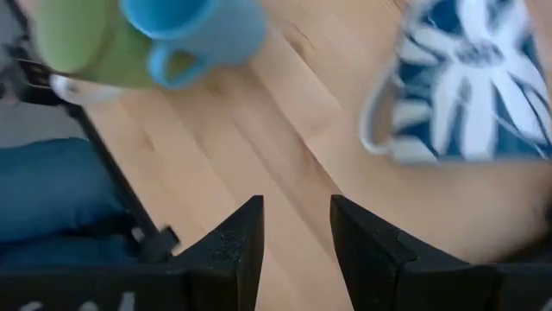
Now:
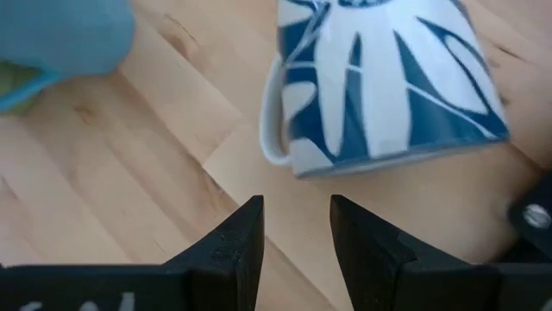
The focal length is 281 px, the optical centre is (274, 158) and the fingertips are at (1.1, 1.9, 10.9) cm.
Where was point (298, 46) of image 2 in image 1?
[417, 76]
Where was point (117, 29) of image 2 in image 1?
[250, 30]
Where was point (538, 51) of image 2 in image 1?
out of view
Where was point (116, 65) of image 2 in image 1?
[247, 59]
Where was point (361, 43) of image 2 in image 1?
[471, 90]
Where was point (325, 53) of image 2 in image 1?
[443, 87]
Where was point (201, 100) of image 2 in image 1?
[311, 94]
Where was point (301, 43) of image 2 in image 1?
[420, 75]
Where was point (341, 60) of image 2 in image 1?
[452, 94]
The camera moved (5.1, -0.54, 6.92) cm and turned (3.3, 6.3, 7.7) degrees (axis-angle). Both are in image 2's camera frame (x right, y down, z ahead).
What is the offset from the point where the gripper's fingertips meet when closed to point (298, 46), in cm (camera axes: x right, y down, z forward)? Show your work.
Same point in image 1: (417, 76)
Lens distortion: small
With the camera's turn undone = (417, 76) rotated by (-3.3, -6.3, -7.7) degrees = (368, 81)
Shift in x = 368 − 298 = 70 px
Pixels from centre = 368 − 274 = 94 px
Depth = (focal length × move right − pixels from centre × move ahead) / shift = (281 × 5.1 − 94 × 6.92) / 70 = (1433.1 − 650.48) / 70 = 782.62 / 70 = 11.2 cm
Right of the camera = (x − centre x) × depth / focal length = (298 − 274) × 11.2 / 281 = 1.0 cm
Down from the camera = (y − centre y) × depth / focal length = (46 − 158) × 11.2 / 281 = -4.5 cm
Offset = (right, down, depth) − fingertips = (1.0, -4.5, 11.2) − (1.1, 1.9, 10.9) = (-0.1, -6.4, 0.3) cm
If I closed now, would that point be between the fingertips? no
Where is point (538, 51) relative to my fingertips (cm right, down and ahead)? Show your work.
Same point in image 1: out of view, so can't triangulate
Estimated depth ≈ 14.5 cm
Right of the camera ≈ 13.8 cm
Down from the camera ≈ -5.6 cm
Offset = (right, down, depth) − fingertips = (13.8, -5.6, 14.5) − (1.1, 1.9, 10.9) = (12.7, -7.5, 3.6) cm
If I closed now, would that point be between the fingertips? no
